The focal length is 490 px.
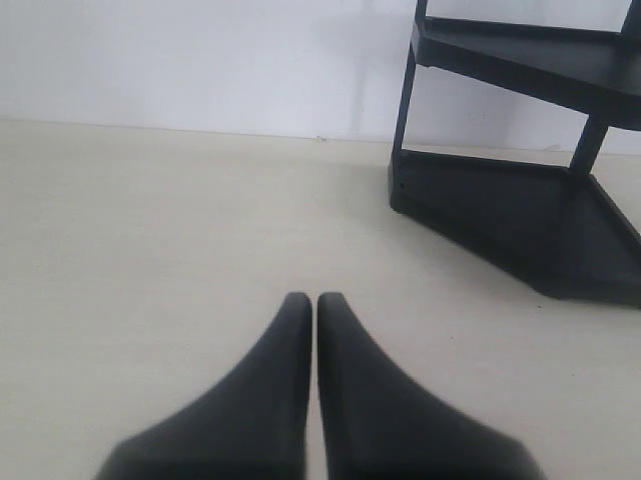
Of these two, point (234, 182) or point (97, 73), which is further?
point (97, 73)

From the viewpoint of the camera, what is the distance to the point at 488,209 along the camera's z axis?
20.41 inches

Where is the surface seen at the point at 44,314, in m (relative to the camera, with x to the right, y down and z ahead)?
(-0.208, 0.073, 0.378)

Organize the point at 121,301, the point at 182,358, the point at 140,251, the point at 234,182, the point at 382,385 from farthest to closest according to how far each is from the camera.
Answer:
the point at 234,182 > the point at 140,251 > the point at 121,301 > the point at 182,358 > the point at 382,385

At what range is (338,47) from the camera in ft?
2.047

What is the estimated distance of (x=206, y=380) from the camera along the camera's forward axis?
33.8cm

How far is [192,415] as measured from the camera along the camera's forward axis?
0.064m

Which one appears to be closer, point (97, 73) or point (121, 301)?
point (121, 301)

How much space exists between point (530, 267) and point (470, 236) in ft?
0.204

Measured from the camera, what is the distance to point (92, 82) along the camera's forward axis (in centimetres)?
65.3

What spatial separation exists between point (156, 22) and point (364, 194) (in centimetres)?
33.3

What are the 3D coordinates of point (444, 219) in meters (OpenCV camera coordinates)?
(0.125, 0.002, 0.492)

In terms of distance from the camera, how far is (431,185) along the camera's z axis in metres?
0.554

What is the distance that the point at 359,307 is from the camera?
0.406 metres

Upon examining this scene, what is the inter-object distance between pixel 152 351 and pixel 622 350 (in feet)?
1.155

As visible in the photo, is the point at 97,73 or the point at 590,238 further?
the point at 97,73

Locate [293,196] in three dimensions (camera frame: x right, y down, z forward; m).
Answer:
(-0.028, -0.024, 0.550)

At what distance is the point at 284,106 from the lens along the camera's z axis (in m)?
0.667

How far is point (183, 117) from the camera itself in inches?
26.64

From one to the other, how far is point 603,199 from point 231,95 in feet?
1.523

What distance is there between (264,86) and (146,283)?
340 millimetres

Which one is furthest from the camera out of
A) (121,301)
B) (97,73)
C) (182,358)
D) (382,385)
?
(97,73)

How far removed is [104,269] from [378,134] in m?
0.404
